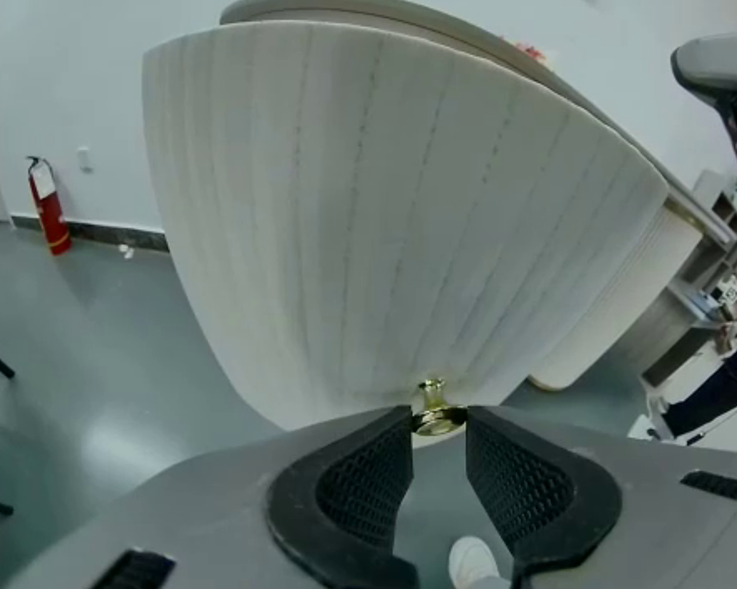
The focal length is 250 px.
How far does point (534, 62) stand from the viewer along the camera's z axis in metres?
0.134

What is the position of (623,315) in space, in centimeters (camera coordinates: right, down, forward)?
(69.6, 6.8, 47.3)

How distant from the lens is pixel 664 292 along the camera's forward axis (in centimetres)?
66.1

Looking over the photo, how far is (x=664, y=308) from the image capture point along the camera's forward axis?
0.668 metres

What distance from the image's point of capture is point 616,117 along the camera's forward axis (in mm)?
450

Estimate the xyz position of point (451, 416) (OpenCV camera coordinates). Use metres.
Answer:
(0.035, 0.055, 0.102)

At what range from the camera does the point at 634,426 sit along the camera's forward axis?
1.857 ft

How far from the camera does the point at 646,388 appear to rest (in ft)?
3.105

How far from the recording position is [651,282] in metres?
0.388

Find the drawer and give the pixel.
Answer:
(346, 210)

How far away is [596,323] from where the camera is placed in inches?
21.18
